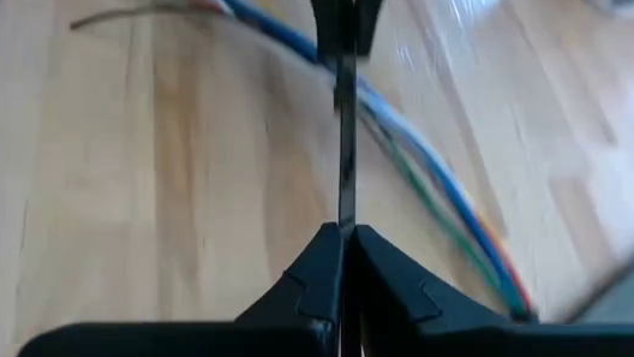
Query: Say which is nearer to the lens: the point at 400,109 or the point at 109,201.
a) the point at 400,109
b) the point at 109,201
Result: b
Query: Say which is more distant from the camera: the point at 233,66 or the point at 219,268.
a) the point at 219,268
b) the point at 233,66
Result: b
Query: What's the depth to the point at 479,266?
a) 16 inches
b) 22 inches
c) 11 inches
d) 8 inches
Result: d
Query: Give me the range from the camera to the point at 378,97.
a) 18 inches
b) 73 inches
c) 9 inches
d) 36 inches
Result: c
Query: I want to know how far the point at 109,201 is from the point at 378,97.
a) 6 inches
b) 8 inches
c) 11 inches
Result: a
